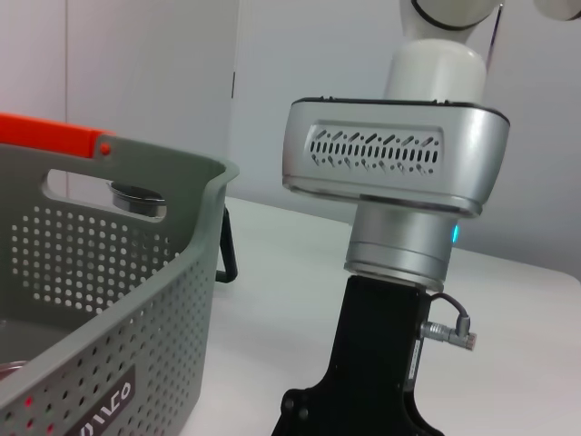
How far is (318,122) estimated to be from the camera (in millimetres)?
284

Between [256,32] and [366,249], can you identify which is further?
[256,32]

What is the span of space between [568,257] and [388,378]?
70.6 centimetres

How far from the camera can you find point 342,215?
93.5 cm

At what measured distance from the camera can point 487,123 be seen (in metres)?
0.255

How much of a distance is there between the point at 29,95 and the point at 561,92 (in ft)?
2.325

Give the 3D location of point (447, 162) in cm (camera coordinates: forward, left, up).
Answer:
(25.6, -7.5, 2.7)

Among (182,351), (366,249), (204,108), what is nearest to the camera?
(366,249)

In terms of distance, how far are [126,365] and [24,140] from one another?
0.821ft

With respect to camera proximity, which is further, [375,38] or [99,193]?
[375,38]

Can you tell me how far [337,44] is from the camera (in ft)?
2.849

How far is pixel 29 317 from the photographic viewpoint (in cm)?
48.9

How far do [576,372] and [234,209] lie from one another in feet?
1.718

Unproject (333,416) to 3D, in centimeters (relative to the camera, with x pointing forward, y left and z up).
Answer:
(29.0, -2.6, -10.2)

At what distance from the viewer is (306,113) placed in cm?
28.9

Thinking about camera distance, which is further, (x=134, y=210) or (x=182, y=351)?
(x=134, y=210)

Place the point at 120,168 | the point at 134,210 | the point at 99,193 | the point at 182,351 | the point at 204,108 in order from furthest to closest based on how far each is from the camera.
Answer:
the point at 204,108 → the point at 99,193 → the point at 134,210 → the point at 120,168 → the point at 182,351

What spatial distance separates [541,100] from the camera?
32.42 inches

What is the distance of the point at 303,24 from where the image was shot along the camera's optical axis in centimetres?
87.2

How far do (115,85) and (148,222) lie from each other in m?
0.268

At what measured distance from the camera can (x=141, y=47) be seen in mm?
672

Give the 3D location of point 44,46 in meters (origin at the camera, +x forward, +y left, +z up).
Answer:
(0.530, 0.227, 0.166)

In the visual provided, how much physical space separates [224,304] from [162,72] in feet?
1.080
